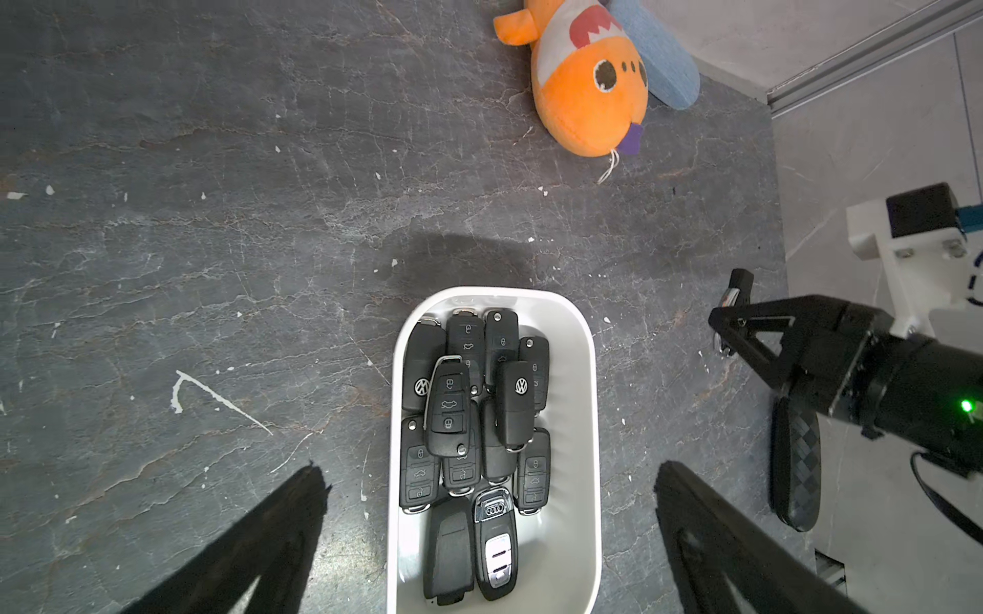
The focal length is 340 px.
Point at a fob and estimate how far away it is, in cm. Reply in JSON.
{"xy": [496, 546], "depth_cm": 28.5}
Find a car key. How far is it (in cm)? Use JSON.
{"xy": [530, 487], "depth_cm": 30.1}
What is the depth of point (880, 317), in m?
0.207
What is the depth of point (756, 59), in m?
0.522
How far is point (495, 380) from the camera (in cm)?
29.5
